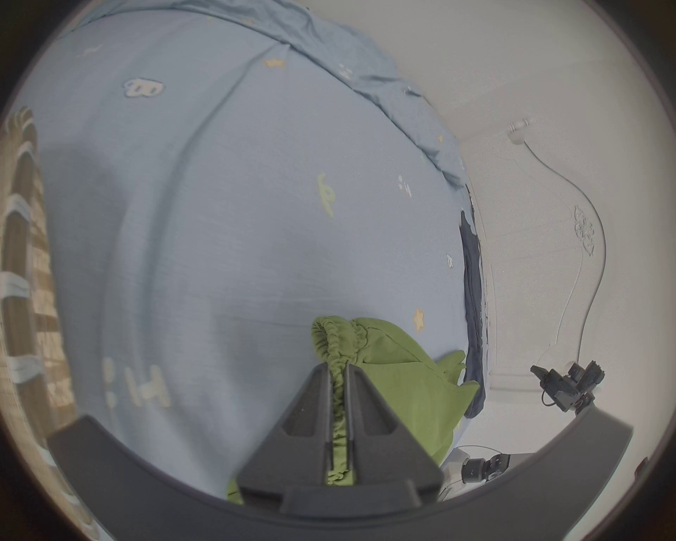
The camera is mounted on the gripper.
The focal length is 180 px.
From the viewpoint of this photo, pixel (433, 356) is 28.8 cm away.
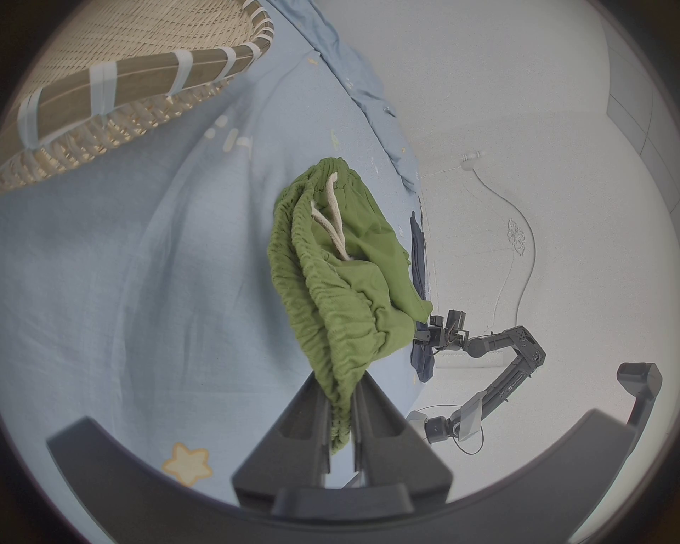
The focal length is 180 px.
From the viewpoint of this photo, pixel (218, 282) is 11.0 cm away.
